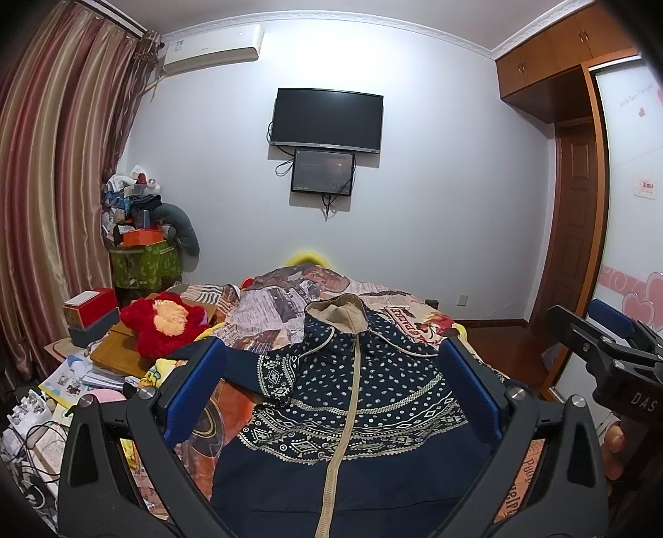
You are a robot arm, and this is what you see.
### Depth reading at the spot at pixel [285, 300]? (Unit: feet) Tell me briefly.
Maybe 3.0 ft.

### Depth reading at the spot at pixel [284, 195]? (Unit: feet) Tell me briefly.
Maybe 5.6 ft.

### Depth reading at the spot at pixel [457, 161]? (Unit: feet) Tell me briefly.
Maybe 5.4 ft.

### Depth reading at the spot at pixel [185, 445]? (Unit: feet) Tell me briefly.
Maybe 1.0 ft.

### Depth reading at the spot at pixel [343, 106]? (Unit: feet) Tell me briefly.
Maybe 4.9 ft.

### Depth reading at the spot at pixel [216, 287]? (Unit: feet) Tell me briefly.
Maybe 4.0 ft.

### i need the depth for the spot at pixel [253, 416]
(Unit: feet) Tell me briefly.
Looks like 1.4 ft.

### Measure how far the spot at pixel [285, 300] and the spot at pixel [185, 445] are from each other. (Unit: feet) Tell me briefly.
Approximately 2.1 ft.

